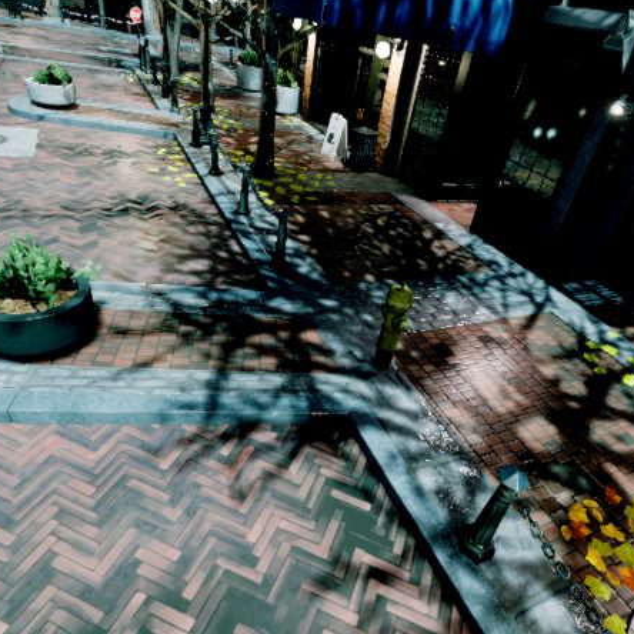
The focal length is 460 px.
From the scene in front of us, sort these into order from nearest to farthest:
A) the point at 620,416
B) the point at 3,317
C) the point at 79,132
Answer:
the point at 3,317, the point at 620,416, the point at 79,132

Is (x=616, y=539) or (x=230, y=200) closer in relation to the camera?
(x=616, y=539)

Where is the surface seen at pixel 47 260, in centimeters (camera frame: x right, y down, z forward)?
(-250, -51, 448)

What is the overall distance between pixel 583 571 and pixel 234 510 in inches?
108

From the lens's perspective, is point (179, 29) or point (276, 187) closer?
point (276, 187)

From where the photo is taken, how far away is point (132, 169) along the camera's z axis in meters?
9.67

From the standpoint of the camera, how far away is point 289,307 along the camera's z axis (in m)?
5.85

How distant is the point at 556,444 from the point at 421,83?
8695mm

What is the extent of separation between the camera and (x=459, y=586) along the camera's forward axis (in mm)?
3082

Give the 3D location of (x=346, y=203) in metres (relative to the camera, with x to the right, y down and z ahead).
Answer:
(0.64, -2.30, 9.47)

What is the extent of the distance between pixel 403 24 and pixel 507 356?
4651 mm

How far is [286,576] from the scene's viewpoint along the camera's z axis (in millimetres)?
3175

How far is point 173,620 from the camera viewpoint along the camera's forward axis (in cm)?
287

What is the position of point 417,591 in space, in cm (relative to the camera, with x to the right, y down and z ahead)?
(73, 199, 317)

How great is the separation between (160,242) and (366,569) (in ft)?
18.4

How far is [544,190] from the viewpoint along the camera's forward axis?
7571 mm

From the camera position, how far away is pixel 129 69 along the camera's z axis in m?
18.9

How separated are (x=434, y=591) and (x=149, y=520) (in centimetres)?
217

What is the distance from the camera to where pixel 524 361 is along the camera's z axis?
5553mm

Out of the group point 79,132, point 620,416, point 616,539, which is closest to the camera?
point 616,539

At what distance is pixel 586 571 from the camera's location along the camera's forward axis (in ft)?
10.8

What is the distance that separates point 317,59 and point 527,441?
1340 centimetres

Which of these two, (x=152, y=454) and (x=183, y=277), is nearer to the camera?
(x=152, y=454)
